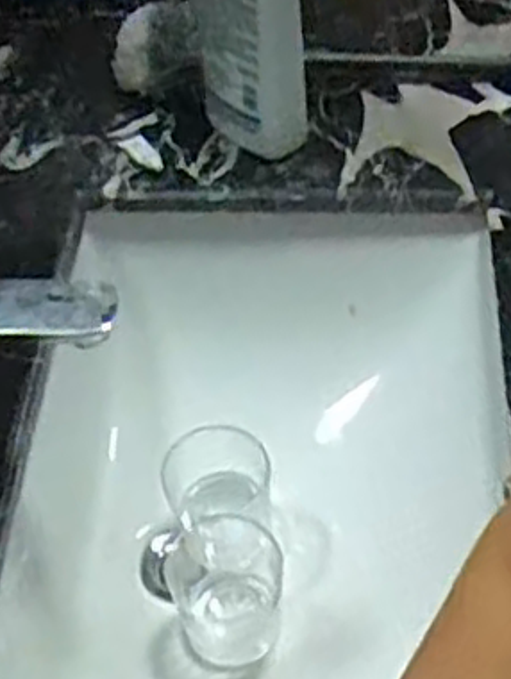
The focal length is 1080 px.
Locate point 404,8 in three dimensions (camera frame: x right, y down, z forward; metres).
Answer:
(0.122, -0.272, 0.890)

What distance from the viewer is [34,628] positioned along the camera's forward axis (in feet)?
2.45

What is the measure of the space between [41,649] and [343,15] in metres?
0.53

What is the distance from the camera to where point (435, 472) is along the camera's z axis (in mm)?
748

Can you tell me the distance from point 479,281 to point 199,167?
0.715 feet

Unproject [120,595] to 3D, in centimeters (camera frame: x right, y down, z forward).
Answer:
(-9.6, 18.2, 76.8)

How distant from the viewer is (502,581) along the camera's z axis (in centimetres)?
38.2

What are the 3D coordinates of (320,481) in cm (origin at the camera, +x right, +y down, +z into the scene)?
(4.5, 9.9, 75.0)

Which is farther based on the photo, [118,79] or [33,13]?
[33,13]

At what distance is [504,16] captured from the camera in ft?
2.98

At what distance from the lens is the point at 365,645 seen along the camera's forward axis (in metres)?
0.70

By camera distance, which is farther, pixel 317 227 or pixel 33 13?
pixel 33 13

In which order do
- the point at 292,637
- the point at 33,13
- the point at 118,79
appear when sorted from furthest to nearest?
the point at 33,13 > the point at 118,79 > the point at 292,637

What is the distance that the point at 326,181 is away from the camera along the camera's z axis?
77.6 centimetres

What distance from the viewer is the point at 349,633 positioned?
71.1 centimetres

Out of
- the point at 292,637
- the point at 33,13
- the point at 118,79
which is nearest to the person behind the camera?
the point at 292,637

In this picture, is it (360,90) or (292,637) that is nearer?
(292,637)

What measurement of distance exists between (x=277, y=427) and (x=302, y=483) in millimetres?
42

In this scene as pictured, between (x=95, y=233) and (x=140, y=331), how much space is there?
7.8cm

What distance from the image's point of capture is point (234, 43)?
0.74 meters

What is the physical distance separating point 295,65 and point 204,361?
0.720ft

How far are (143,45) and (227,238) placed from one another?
175 millimetres

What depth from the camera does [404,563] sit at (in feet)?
2.39
